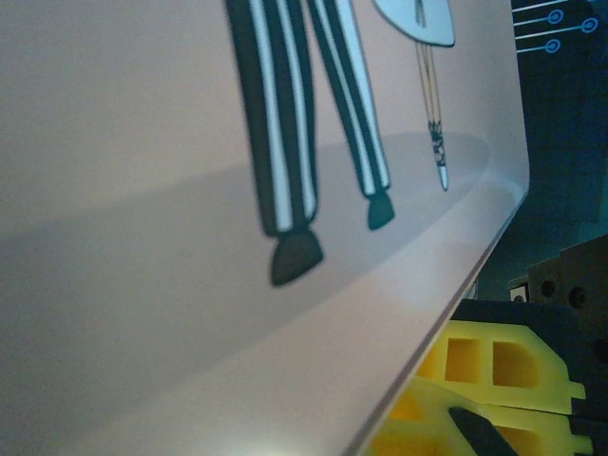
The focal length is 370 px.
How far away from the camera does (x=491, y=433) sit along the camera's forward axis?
2.18 inches

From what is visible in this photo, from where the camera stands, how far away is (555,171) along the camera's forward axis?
56.2 centimetres

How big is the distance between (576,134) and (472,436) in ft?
2.06

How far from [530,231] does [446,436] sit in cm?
65.6

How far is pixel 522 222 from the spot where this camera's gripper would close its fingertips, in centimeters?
63.2

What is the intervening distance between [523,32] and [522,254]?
34.5cm

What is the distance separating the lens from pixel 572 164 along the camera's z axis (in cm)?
54.7

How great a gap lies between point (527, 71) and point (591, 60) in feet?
0.24

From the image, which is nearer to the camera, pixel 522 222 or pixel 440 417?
pixel 440 417

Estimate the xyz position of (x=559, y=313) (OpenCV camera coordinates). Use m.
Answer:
(0.060, 0.020, 0.086)

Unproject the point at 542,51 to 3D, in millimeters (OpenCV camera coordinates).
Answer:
(344, -253, 527)

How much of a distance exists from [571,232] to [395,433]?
25.84 inches

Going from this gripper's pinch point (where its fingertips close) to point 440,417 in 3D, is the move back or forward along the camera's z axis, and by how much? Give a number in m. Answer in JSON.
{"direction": "back", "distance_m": 0.034}

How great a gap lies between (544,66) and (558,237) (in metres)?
0.26

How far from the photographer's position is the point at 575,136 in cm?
53.4

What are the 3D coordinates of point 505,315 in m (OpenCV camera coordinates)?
(0.048, 0.021, 0.088)

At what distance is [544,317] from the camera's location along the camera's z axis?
0.09m

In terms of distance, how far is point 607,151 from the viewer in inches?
20.42

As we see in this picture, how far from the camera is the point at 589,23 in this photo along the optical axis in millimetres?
490

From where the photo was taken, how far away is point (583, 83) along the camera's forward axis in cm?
51.2

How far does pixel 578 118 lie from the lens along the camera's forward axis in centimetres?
52.7
